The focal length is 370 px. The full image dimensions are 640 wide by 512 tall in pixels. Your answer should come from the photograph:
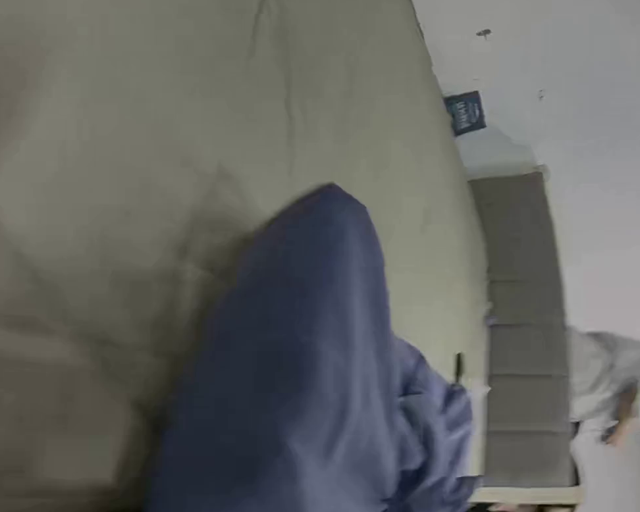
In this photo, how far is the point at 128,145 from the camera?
98mm

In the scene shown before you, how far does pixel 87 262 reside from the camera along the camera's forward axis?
0.275 feet

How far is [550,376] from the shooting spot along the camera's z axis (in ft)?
3.01

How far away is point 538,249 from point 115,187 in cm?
131.2

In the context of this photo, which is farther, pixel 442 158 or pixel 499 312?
pixel 499 312

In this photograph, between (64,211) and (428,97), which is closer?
(64,211)

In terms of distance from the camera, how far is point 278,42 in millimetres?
185

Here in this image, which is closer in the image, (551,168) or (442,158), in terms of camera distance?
(442,158)

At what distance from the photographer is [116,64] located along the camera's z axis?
95mm

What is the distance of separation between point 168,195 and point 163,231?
0.01 meters

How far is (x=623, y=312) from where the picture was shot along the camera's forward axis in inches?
69.37

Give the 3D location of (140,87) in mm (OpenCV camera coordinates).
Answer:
(-55, -55, 103)

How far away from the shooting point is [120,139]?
96mm

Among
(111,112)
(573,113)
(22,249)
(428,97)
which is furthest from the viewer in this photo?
(573,113)

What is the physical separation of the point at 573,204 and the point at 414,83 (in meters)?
1.37

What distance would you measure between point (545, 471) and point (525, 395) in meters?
0.23

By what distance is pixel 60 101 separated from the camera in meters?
0.08

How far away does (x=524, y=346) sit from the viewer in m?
0.99

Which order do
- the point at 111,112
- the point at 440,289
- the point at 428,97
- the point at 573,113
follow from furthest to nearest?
the point at 573,113 → the point at 428,97 → the point at 440,289 → the point at 111,112

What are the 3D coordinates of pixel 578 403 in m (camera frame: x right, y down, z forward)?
(0.798, 0.407, 0.900)

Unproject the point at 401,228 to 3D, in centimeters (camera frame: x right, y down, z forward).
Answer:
(7.9, -2.9, 36.5)

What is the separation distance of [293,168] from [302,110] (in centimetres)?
4.1

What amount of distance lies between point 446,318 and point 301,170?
0.46 m
